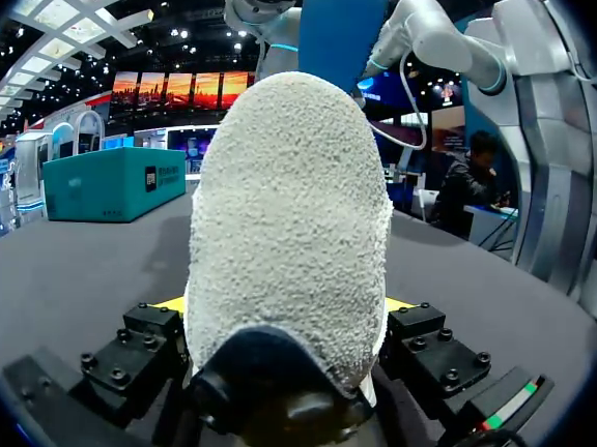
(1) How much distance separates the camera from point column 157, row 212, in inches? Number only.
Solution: 15.8
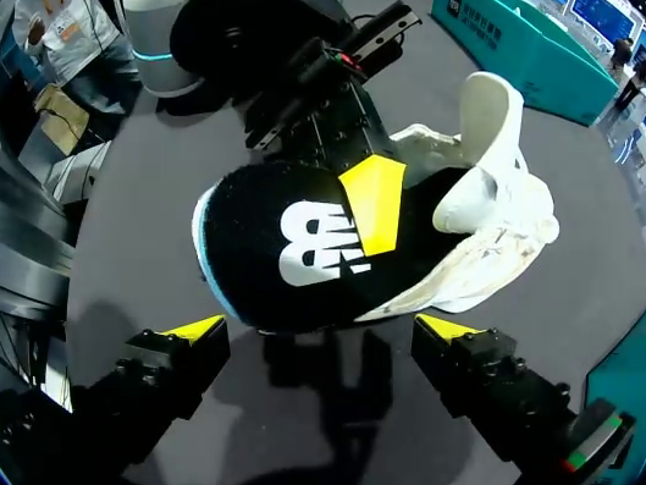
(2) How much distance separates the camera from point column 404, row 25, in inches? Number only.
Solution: 3.3
